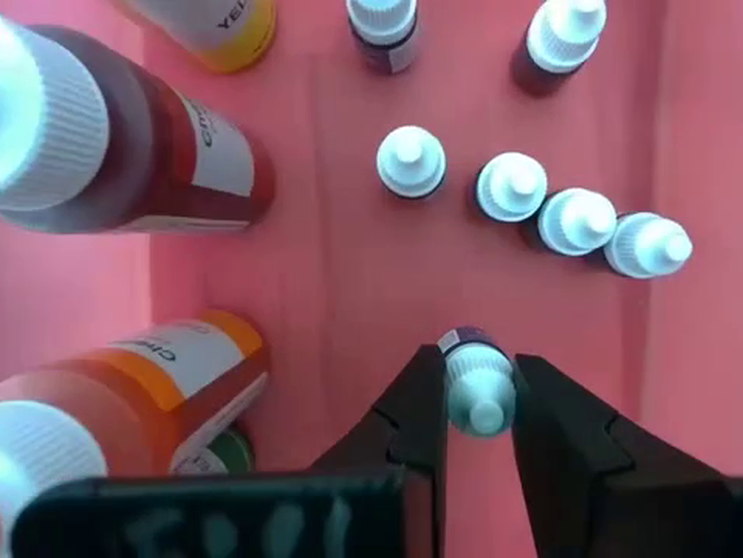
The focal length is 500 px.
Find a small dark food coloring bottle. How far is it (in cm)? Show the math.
Pixel: (556, 47)
Opposite edges: (528, 27), (587, 58)
Size in the image = sqrt((587 - 528)^2 + (58 - 27)^2) = 67 px
True size ≈ 1.7 cm
Depth = focal length * true size / size in the image = 500 * 1.7 / 67 = 12.7 cm
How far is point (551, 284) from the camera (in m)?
0.168
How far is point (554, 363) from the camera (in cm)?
17.1
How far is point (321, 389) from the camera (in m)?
0.168
